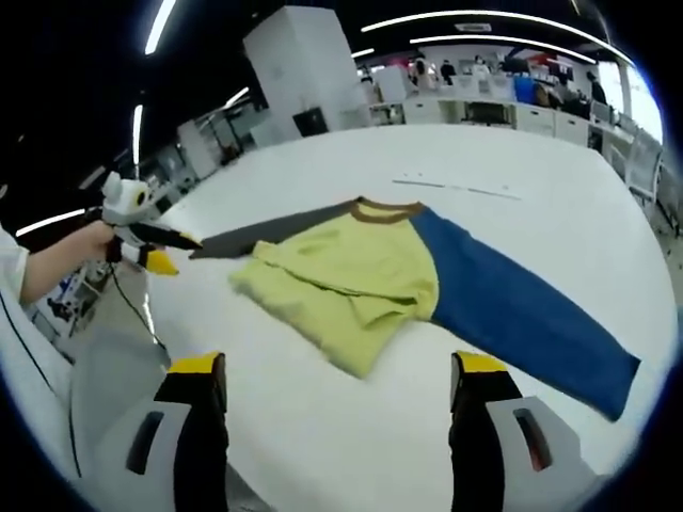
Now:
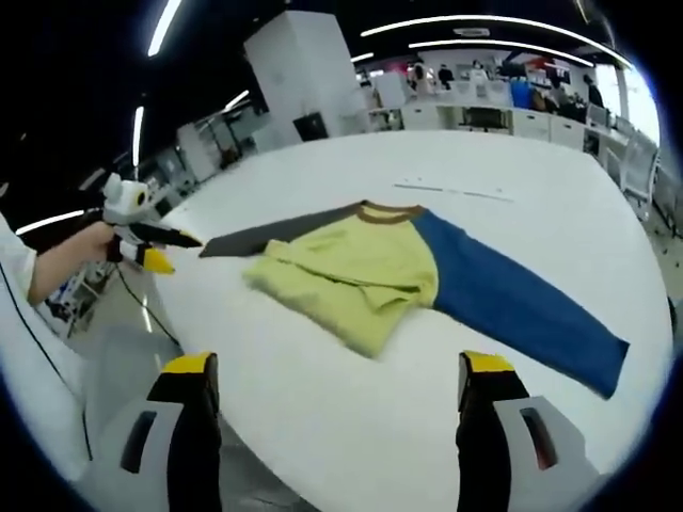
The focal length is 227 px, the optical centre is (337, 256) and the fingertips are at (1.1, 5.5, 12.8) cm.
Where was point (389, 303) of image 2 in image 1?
[382, 317]
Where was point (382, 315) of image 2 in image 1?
[373, 330]
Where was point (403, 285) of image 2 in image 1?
[398, 296]
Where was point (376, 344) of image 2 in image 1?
[365, 362]
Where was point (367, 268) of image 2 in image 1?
[359, 274]
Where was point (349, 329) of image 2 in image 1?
[336, 344]
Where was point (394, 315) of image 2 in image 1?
[387, 329]
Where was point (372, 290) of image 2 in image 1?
[364, 301]
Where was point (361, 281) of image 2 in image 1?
[351, 290]
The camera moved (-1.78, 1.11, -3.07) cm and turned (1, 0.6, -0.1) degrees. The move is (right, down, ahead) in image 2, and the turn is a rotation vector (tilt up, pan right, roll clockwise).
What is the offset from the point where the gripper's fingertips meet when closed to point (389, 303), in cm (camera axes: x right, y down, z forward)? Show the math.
Match in image 1: (382, 317)
Lens distortion: small
With the camera's turn undone = (382, 317) rotated by (-1, -0.6, 0.1) degrees = (380, 321)
Disparity in y = 321 − 303 = 18 px
Pixels from centre = 321 − 256 = 65 px
Depth = (focal length × move down − pixels from centre × move ahead) / disparity = (227 × 1.11 − 65 × (-3.07)) / 18 = (251.97 − (-199.55)) / 18 = 451.52 / 18 = 25.1 cm
Right of the camera ≈ 5.9 cm
Down from the camera ≈ 5.4 cm
Offset = (right, down, depth) − fingertips = (5.9, 5.4, 25.1) − (1.1, 5.5, 12.8) = (4.8, -0.1, 12.3) cm
Is that point where the fingertips would close? no
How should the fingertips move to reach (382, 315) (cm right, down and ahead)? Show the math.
Match in image 1: (373, 330)
Lens distortion: too large to triangulate
Depth ≈ 24.9 cm
Right of the camera ≈ 5.1 cm
Down from the camera ≈ 6.7 cm
Offset = (right, down, depth) − fingertips = (5.1, 6.7, 24.9) − (1.1, 5.5, 12.8) = (4.0, 1.2, 12.1) cm
Is that point where the fingertips would close? no
